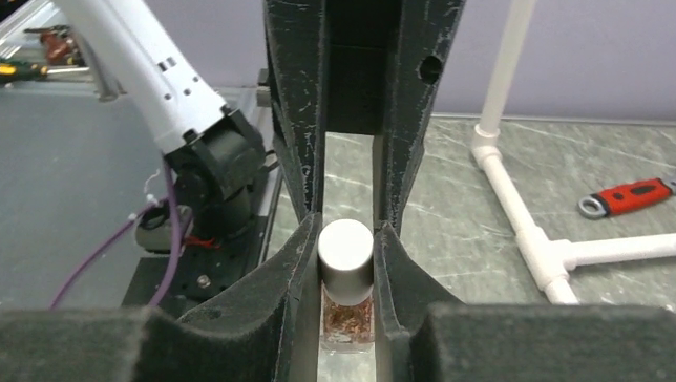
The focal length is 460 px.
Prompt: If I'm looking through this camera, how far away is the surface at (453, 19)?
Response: 14.1 cm.

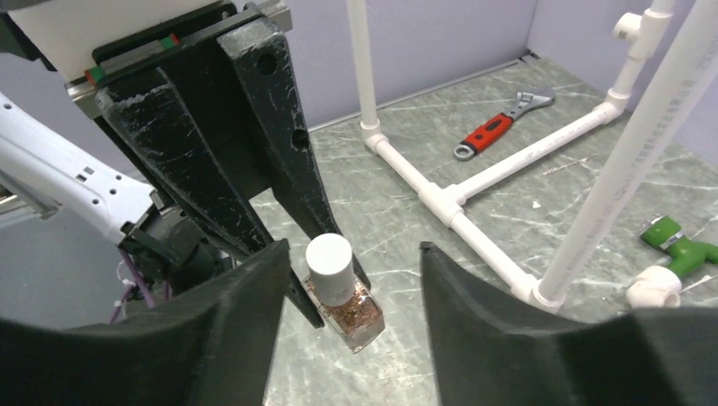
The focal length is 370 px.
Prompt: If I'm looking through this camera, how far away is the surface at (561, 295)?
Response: 37.7 cm.

